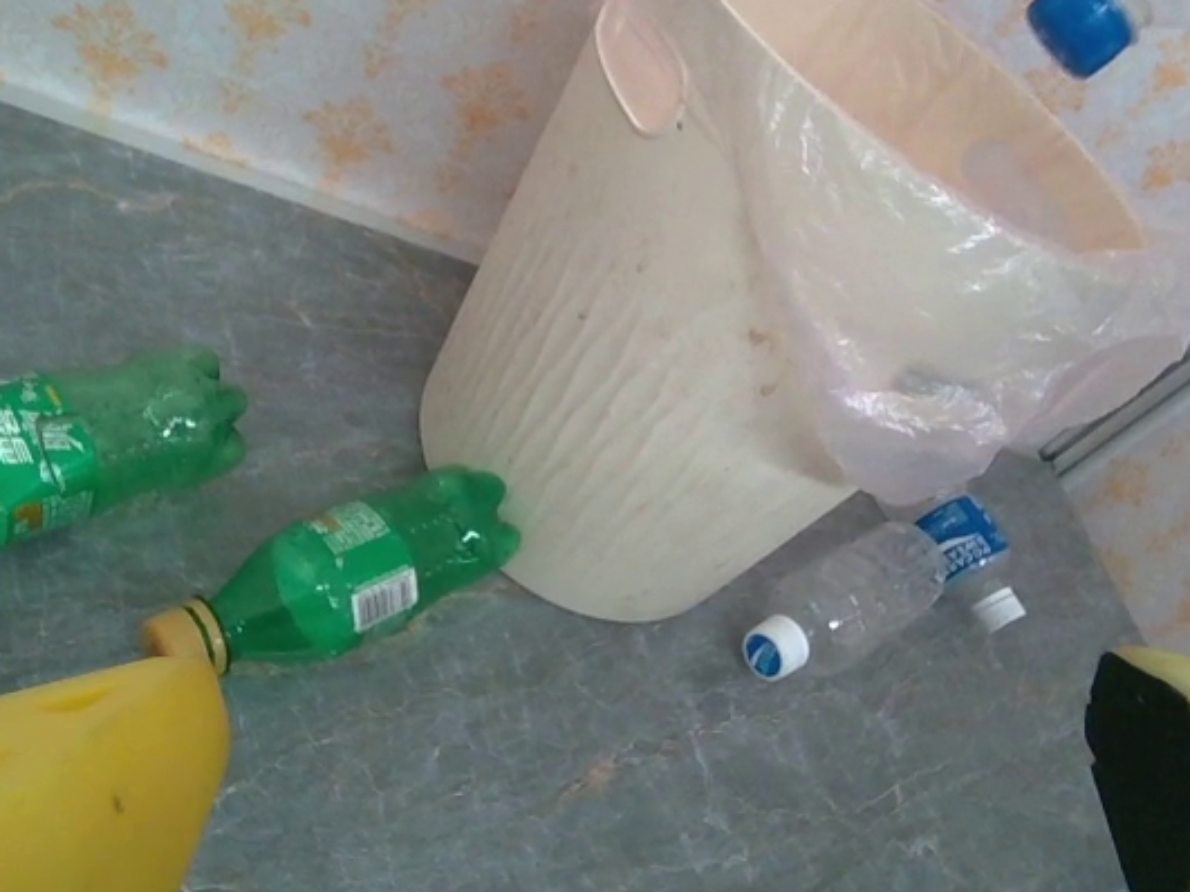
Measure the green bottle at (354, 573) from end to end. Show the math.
Actual span ≈ 15.1 cm
Edge pixels: (151, 653), (498, 518)
Apparent span = √((498 − 151)² + (653 − 518)²) = 372 px
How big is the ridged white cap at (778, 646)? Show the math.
Actual span ≈ 3.6 cm
Edge pixels: (749, 666), (803, 630)
Apparent span = √((803 − 749)² + (666 − 630)²) = 65 px
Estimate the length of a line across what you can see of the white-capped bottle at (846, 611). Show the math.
Actual span ≈ 5.9 cm
Edge pixels: (819, 560), (868, 653)
Apparent span = √((868 − 819)² + (653 − 560)²) = 105 px
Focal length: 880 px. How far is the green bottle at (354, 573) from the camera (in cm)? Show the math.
Distance from the camera = focal length × actual span / apparent span = 880 × 15.1 / 372 = 35.7 cm
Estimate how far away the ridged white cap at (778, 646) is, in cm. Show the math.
Distance from the camera = focal length × actual span / apparent span = 880 × 3.6 / 65 = 48.7 cm
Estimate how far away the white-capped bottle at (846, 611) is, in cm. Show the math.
Distance from the camera = focal length × actual span / apparent span = 880 × 5.9 / 105 = 49.4 cm
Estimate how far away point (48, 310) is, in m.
0.425
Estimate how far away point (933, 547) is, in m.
0.570
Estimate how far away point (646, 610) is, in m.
0.475
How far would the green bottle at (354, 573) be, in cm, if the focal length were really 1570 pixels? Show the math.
Distance from the camera = focal length × actual span / apparent span = 1570 × 15.1 / 372 = 63.7 cm
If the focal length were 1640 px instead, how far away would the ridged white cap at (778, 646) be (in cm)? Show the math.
Distance from the camera = focal length × actual span / apparent span = 1640 × 3.6 / 65 = 90.8 cm
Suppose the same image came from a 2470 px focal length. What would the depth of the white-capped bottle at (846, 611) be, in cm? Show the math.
Distance from the camera = focal length × actual span / apparent span = 2470 × 5.9 / 105 = 138.8 cm
